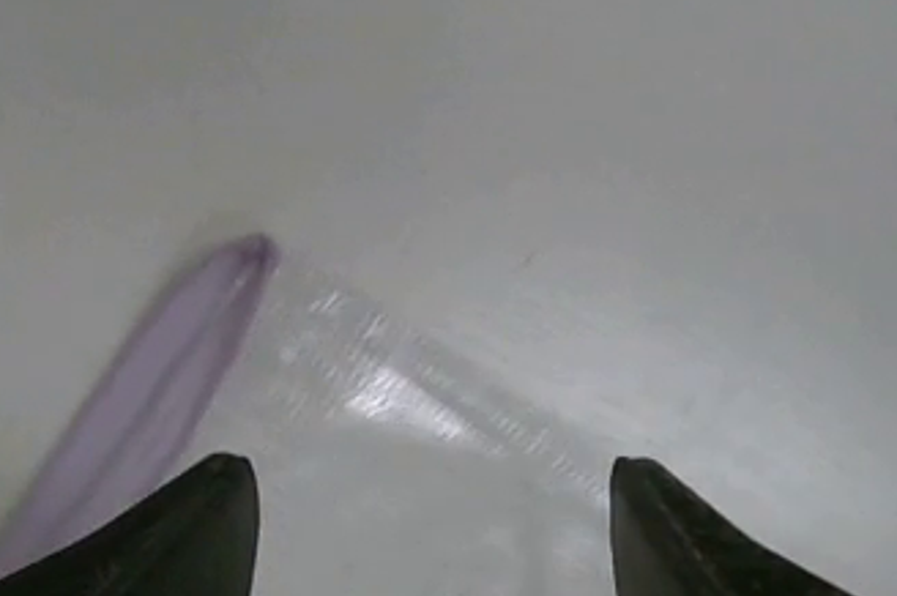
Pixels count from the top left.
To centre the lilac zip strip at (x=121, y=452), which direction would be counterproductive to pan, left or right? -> right
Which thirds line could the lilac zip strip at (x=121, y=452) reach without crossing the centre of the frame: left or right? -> left
